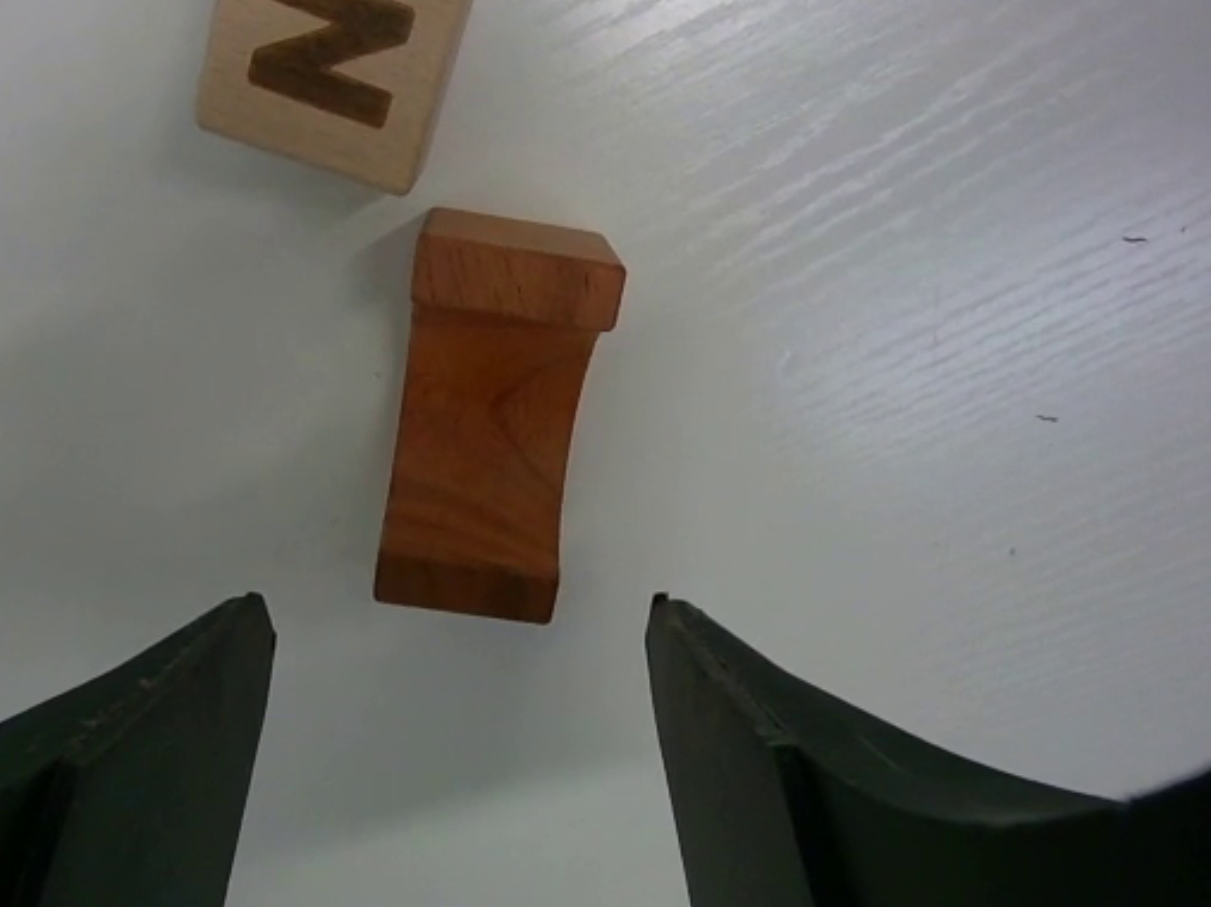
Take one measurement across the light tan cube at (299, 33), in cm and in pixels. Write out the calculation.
Physical span ~ 3.0 cm
Opposite edges: (216, 9), (447, 78)
Apparent span = sqrt((447 - 216)**2 + (78 - 9)**2) = 241 px
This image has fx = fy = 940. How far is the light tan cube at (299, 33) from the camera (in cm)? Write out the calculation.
Distance from the camera = focal length * physical span / apparent span = 940 * 3.0 / 241 = 11.7 cm
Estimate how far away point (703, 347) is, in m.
0.16
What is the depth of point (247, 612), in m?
0.14
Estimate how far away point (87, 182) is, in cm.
15.3
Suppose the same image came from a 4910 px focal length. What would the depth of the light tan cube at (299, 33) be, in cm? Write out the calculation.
Distance from the camera = focal length * physical span / apparent span = 4910 * 3.0 / 241 = 61.1 cm
